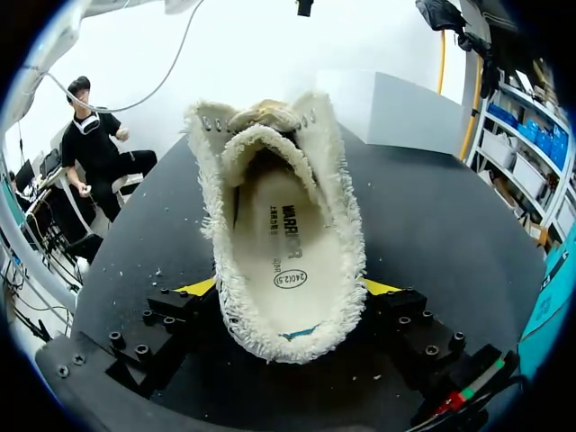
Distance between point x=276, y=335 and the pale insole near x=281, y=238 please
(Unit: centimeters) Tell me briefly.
Best guess: 5.6 cm.
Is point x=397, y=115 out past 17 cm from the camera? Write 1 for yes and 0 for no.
1
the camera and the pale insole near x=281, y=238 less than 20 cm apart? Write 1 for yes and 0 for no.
1
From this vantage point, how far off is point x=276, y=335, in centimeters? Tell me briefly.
The depth is 7.0 cm.
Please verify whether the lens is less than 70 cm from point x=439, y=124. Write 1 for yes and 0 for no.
1
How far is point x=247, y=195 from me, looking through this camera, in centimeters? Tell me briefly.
The depth is 13.0 cm.
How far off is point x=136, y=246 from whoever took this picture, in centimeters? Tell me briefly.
About 13.5 cm from the camera.
